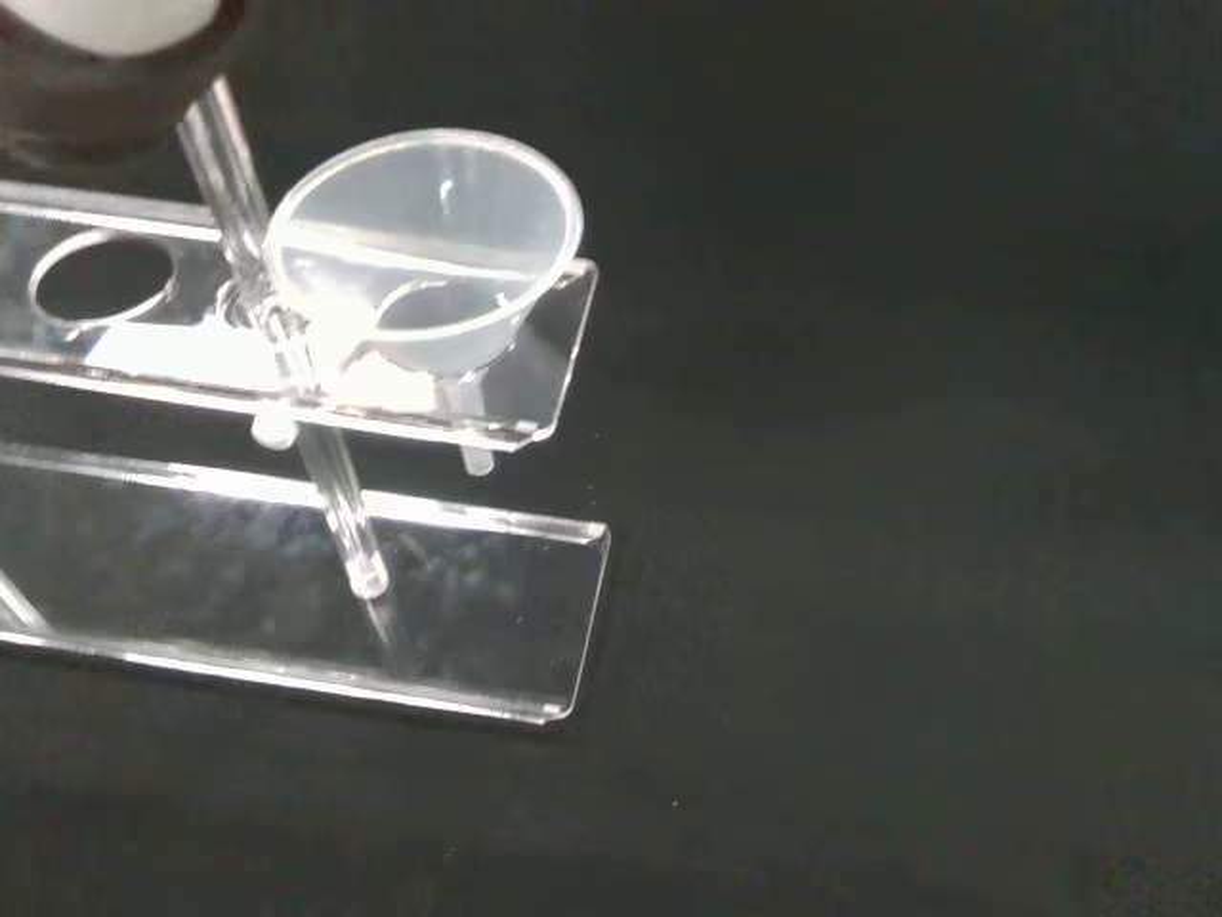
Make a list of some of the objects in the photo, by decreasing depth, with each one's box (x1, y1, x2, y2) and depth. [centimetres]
1. clear plastic funnel: [265, 130, 582, 376], 37.4 cm
2. clear acrylic rack: [0, 80, 609, 724], 37.1 cm

